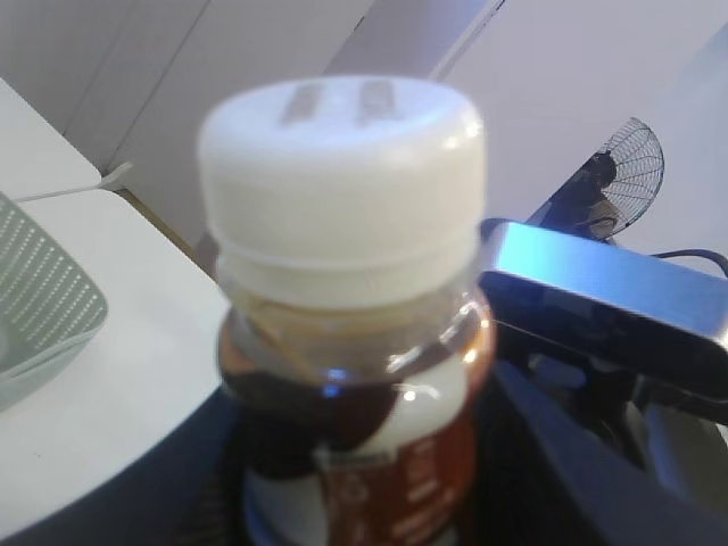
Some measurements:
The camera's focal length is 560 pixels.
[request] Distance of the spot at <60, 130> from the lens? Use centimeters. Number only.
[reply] 170.8
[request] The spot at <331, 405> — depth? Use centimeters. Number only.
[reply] 7.8
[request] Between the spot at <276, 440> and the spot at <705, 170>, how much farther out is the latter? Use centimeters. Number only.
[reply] 201.5
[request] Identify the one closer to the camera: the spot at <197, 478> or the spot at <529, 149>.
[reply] spot at <197, 478>
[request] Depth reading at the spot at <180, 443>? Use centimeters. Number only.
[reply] 8.5
